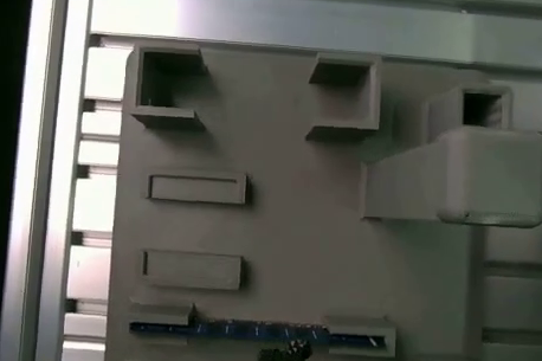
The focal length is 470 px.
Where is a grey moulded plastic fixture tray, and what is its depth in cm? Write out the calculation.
Location: (251, 244)
Edges: (115, 224), (478, 246)
Span in pixels = sqrt((478 - 115)^2 + (246 - 224)^2) = 364 px
Real span: about 21.2 cm
Distance = focal length * real span / span in pixels = 470 * 21.2 / 364 = 27.4 cm
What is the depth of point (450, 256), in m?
0.27
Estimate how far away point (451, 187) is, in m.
0.14
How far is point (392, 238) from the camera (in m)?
0.27
